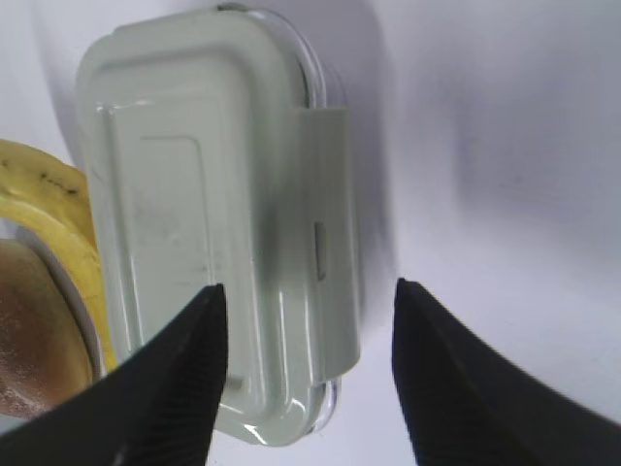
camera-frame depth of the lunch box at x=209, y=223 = 15.8 cm
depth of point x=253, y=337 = 15.6 cm
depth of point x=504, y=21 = 15.4 cm
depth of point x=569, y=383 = 16.4 cm
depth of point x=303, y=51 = 14.2 cm
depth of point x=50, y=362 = 28.8 cm
